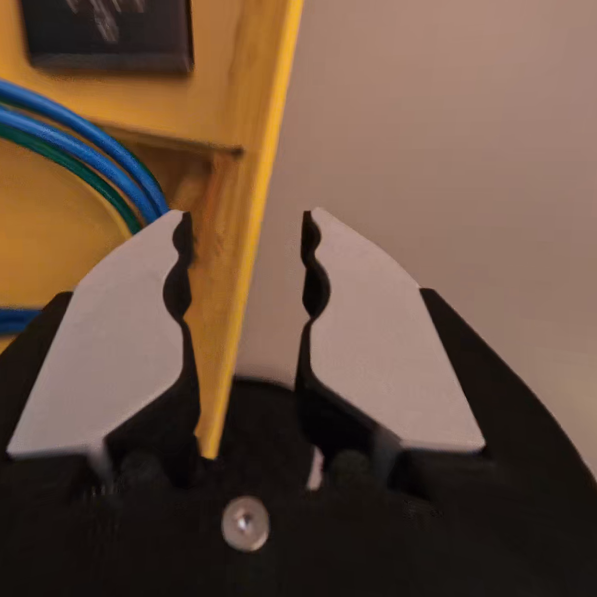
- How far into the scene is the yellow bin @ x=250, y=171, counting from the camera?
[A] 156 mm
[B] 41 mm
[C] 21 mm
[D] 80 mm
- [A] 156 mm
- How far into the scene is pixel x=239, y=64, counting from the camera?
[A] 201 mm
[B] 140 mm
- [A] 201 mm
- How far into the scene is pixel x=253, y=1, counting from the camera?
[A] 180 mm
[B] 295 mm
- [A] 180 mm
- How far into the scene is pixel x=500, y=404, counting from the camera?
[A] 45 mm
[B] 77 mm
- [B] 77 mm
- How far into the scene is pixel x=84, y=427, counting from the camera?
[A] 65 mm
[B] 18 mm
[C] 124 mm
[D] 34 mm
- [A] 65 mm
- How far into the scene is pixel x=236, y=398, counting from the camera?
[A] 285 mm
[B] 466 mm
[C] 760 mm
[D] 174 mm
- [A] 285 mm
